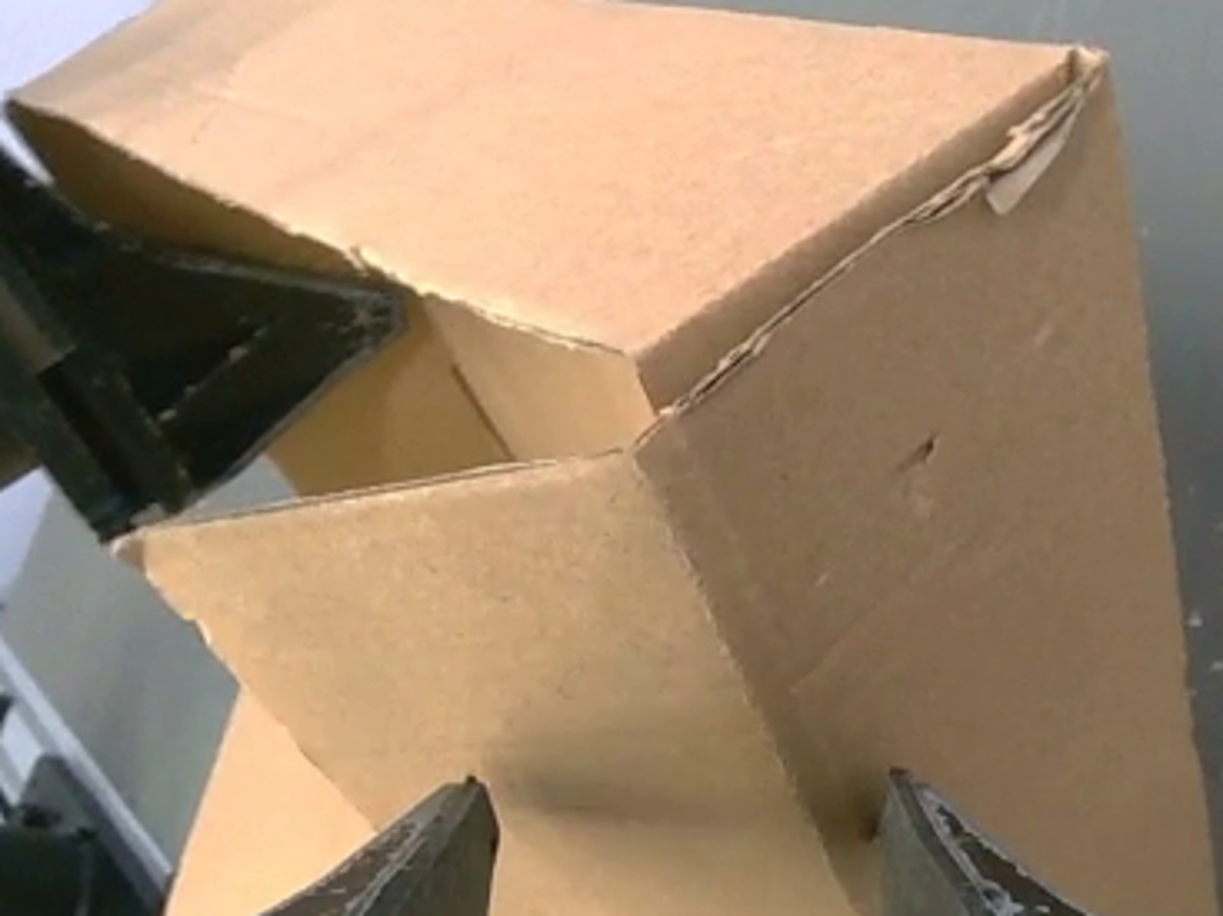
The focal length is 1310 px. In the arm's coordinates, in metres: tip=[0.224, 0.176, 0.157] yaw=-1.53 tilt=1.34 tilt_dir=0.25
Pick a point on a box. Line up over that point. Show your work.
Box: pixel (751, 444)
Spot straight below the gripper: (696, 811)
Offset right in the image ≈ 0.030 m
Offset up in the image ≈ 0.025 m
Image right, in the arm's axes = (cos(yaw), sin(yaw)) = (cos(-1.53), sin(-1.53)) = (0.041, -0.999)
Image up, in the arm's axes = (-sin(yaw), cos(yaw)) = (0.999, 0.041)
Move = offset right × image right + offset up × image up = 0.030 × (0.041, -0.999) + 0.025 × (0.999, 0.041) = (0.026, -0.029) m
Target = tip + move = (0.224, 0.176) + (0.026, -0.029) = (0.250, 0.147) m
Distance to move = √(0.026² + (-0.029)²) = 0.039 m
Lined up before moving (within 0.02 m)? 0.039 ≥ 0.02, so no
